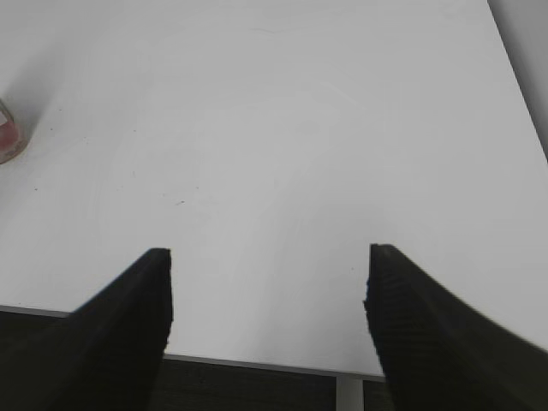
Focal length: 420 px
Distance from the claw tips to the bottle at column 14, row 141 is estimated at three hundred seventy-eight millimetres.
